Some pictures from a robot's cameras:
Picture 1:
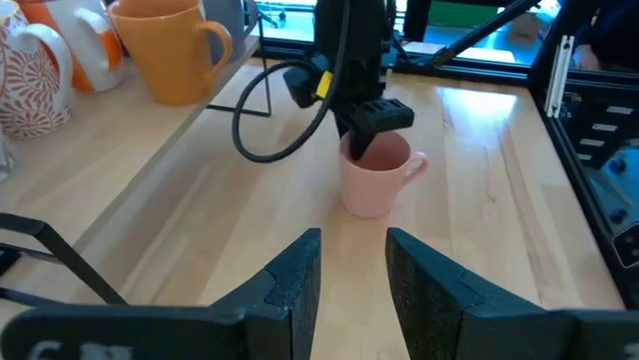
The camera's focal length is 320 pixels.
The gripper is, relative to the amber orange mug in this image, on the right.
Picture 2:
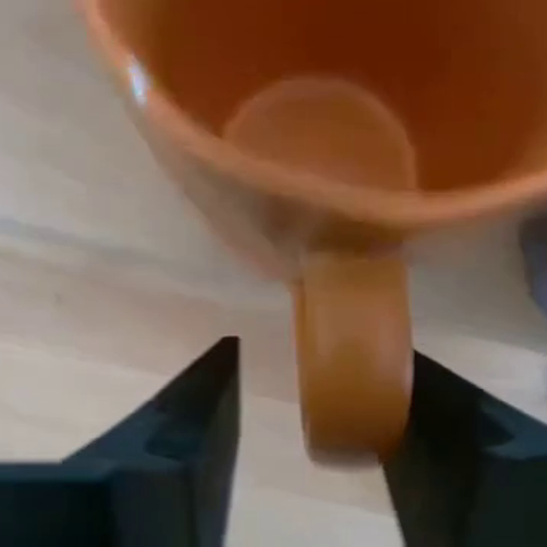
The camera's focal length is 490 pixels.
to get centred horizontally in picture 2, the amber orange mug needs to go left.
